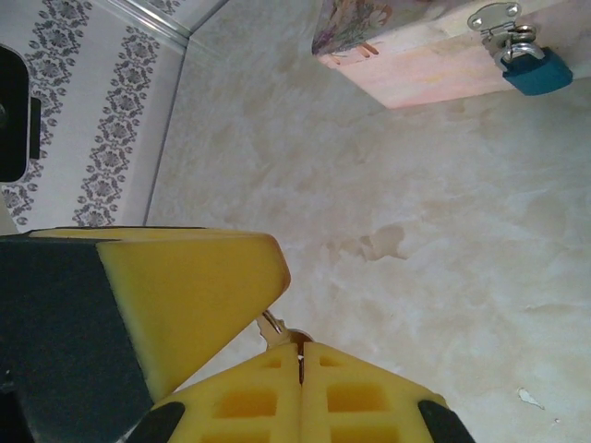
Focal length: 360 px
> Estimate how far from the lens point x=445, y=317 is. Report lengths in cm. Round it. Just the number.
23
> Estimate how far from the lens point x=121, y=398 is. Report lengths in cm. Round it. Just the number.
7
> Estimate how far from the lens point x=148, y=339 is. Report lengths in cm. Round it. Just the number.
7
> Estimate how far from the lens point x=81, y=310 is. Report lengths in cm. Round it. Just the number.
7
